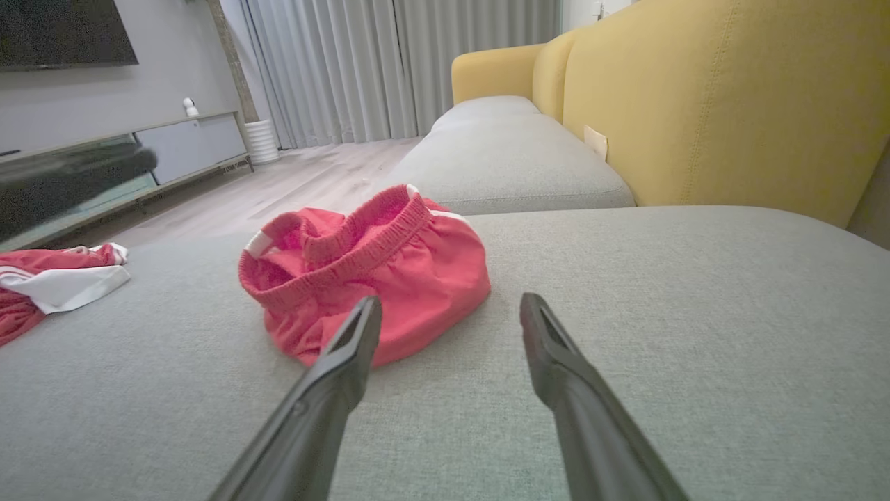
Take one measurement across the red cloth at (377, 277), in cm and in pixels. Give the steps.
Physical size ≈ 15.8 cm
Edges: (262, 306), (484, 252)
Size in pixels = √((484 − 262)² + (306 − 252)²) = 228 px
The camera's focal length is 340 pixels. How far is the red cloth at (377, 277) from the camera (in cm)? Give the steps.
Depth = focal length × physical size / size in pixels = 340 × 15.8 / 228 = 23.6 cm
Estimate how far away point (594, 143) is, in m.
0.96
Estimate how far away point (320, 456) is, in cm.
6.6
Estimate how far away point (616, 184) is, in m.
0.66
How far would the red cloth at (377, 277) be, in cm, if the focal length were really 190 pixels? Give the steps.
Depth = focal length × physical size / size in pixels = 190 × 15.8 / 228 = 13.2 cm
